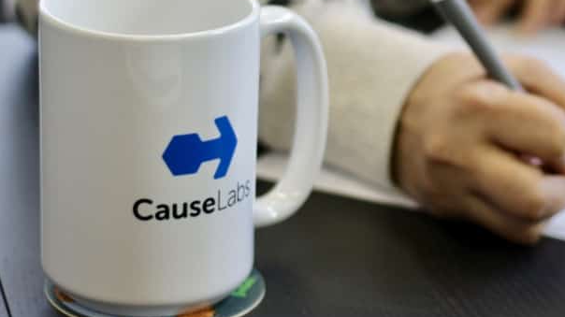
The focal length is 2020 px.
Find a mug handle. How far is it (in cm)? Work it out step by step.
Position in the image: (303, 117)
Opposite edges: (291, 215), (303, 20)
Apparent span = sqrt((303 - 291)^2 + (215 - 20)^2) = 195 px
Physical span ≈ 7.8 cm
Distance from the camera = focal length * physical span / apparent span = 2020 * 7.8 / 195 = 80.8 cm
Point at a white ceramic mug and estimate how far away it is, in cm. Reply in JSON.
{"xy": [164, 137], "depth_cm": 73.1}
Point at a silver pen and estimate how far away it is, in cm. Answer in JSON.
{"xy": [464, 21], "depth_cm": 85.6}
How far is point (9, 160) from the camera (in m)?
0.911
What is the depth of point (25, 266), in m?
0.807
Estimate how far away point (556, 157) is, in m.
0.854
